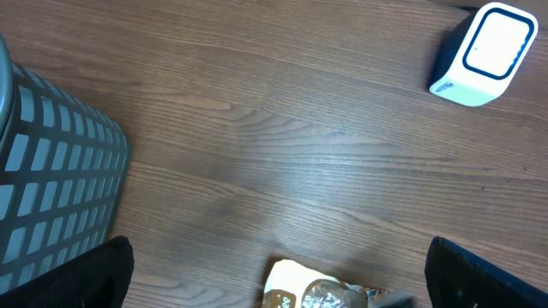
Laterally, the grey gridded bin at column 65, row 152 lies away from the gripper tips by 187 millimetres to the left.
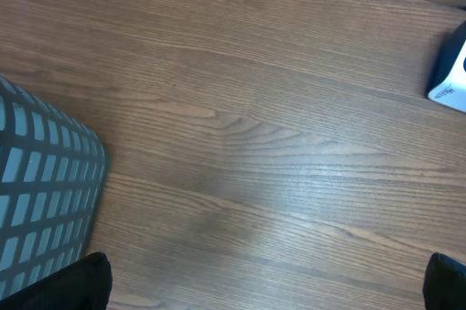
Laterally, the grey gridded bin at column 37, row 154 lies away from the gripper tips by 185 millimetres to the left.
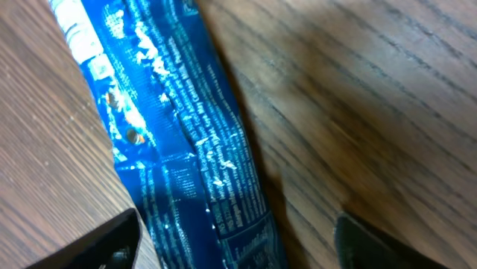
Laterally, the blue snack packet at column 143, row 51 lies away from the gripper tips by 30 millimetres to the left.
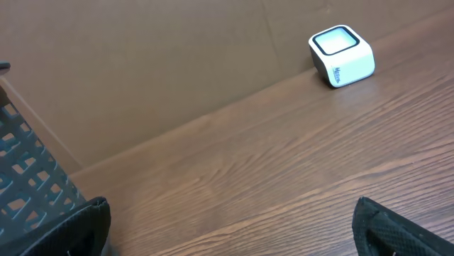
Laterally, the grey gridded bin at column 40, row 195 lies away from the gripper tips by 190 millimetres to the left.
